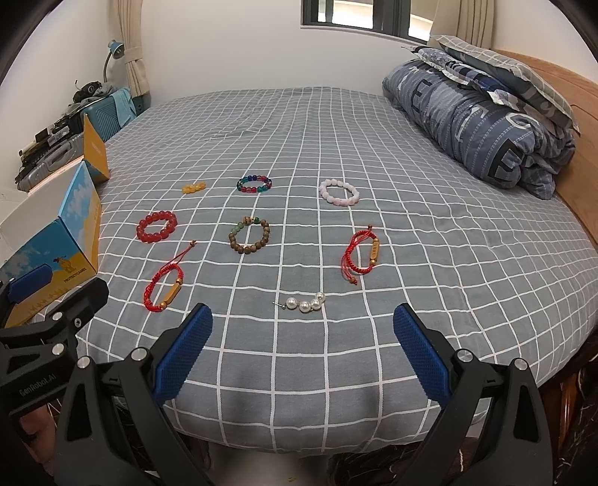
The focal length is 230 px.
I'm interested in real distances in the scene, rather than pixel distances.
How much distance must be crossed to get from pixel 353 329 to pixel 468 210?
347mm

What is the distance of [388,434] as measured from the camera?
0.467 feet

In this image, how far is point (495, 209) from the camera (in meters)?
0.371

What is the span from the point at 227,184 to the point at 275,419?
0.387m

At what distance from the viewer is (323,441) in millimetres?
145

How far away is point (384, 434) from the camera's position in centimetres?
14.3

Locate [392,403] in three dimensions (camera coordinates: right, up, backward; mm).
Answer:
(79, -143, -159)

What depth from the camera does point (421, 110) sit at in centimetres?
69.6

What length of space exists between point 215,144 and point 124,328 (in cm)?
56.8

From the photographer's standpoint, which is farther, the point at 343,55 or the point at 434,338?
the point at 343,55

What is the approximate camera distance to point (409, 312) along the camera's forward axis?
10.1 centimetres

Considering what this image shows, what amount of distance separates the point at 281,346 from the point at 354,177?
35.2 cm

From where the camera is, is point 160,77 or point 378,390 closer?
point 378,390

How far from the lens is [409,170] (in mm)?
487

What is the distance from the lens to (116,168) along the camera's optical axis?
0.524 m

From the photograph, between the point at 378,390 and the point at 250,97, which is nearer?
the point at 378,390

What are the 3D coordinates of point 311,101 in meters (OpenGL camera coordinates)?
(0.031, 0.662, -0.924)
